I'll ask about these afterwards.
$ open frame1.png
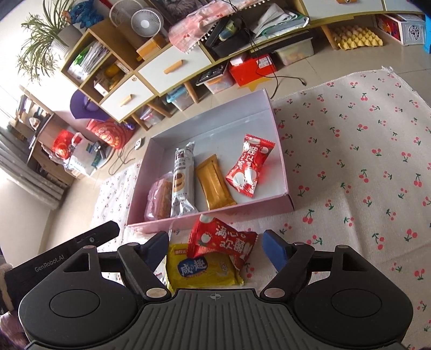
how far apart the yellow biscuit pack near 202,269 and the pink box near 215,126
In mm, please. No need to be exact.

252 millimetres

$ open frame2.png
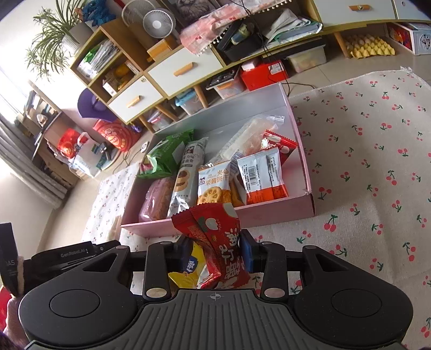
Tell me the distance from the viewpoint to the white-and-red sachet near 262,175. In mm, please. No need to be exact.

202 millimetres

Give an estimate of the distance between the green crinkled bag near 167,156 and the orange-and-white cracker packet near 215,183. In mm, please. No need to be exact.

98 millimetres

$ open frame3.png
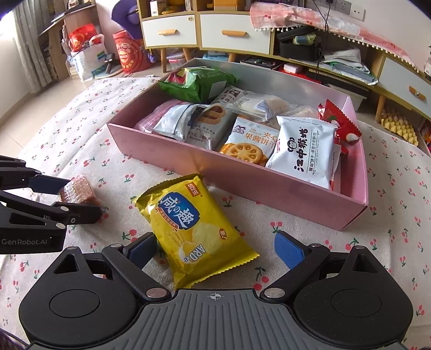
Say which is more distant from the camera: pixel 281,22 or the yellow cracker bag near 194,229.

pixel 281,22

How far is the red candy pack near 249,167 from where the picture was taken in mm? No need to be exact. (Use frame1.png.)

252 millimetres

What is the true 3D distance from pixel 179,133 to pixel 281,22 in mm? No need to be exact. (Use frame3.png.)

853 millimetres

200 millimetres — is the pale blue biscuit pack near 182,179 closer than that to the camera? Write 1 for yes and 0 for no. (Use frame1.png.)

0

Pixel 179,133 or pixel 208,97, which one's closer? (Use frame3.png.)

pixel 179,133

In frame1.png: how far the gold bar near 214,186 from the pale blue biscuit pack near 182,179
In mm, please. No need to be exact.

52 millimetres

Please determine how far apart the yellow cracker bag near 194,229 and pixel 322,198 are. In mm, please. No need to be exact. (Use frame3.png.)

95 millimetres

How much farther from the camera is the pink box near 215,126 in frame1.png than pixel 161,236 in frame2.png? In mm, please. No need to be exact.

92 millimetres

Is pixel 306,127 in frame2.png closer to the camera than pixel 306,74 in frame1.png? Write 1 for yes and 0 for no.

1

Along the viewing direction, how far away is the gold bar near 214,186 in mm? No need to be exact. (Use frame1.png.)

279 millimetres

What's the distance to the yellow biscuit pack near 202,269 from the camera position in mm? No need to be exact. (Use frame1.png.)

205 millimetres

